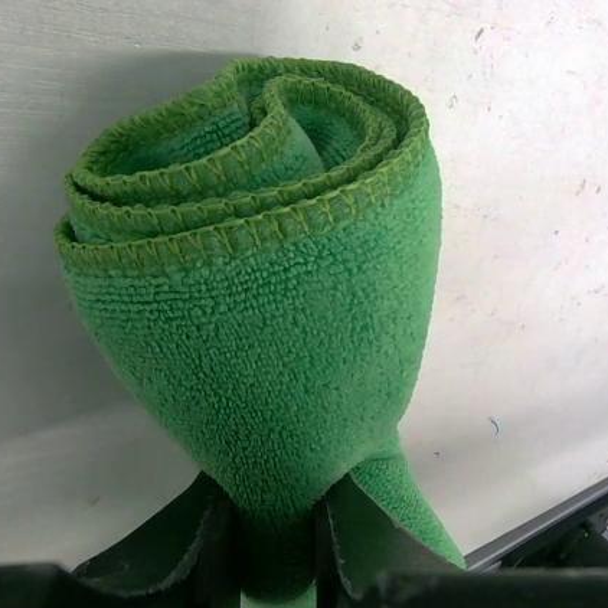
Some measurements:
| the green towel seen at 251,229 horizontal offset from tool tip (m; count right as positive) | -0.001 |
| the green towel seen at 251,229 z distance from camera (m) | 0.078 |
